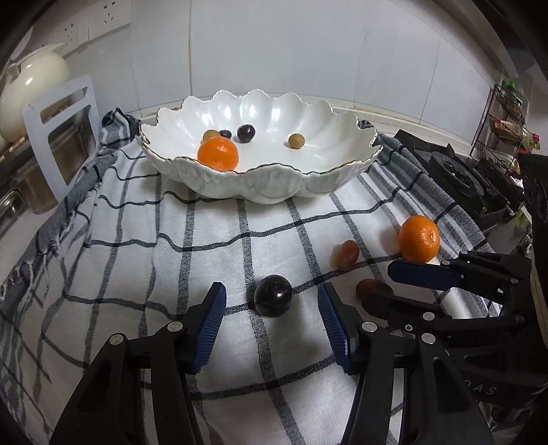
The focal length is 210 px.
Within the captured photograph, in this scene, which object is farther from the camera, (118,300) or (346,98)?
(346,98)

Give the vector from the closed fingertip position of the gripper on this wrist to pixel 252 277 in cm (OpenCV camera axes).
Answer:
(-1.4, -0.1, 2.6)

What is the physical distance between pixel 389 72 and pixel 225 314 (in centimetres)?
55.5

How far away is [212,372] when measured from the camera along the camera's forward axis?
4.19 inches

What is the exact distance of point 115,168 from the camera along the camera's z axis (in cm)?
22.2

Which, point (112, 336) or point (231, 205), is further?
point (231, 205)

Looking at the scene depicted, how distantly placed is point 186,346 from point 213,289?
1.69 inches

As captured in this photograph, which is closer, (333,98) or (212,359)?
(212,359)

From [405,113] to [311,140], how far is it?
36.4 centimetres

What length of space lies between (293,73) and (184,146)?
254 millimetres

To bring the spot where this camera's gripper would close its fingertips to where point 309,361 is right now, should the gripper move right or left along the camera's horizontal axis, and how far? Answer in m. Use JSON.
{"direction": "right", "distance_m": 0.025}

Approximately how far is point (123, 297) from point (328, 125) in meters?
0.344

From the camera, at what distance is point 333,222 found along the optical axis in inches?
7.96

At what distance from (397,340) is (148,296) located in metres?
0.163

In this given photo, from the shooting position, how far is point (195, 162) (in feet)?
0.430

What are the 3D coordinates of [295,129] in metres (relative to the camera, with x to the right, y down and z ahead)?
(0.039, -0.170, 0.319)

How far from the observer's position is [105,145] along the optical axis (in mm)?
242

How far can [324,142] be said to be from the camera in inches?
11.43

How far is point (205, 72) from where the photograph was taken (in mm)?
278

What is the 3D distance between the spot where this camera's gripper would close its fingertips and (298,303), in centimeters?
3.0

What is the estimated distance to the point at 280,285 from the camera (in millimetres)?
131

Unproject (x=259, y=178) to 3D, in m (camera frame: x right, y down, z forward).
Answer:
(-0.008, -0.036, 0.139)

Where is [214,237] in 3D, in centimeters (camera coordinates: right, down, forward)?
(-4.9, 0.4, 17.9)

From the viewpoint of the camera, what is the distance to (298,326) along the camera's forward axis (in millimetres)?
133

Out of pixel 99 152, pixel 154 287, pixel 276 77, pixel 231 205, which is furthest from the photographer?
pixel 276 77

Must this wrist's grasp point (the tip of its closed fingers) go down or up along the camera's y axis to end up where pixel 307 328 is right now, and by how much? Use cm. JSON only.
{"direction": "down", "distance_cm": 3.1}

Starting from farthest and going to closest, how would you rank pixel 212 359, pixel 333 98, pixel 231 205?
pixel 333 98, pixel 231 205, pixel 212 359
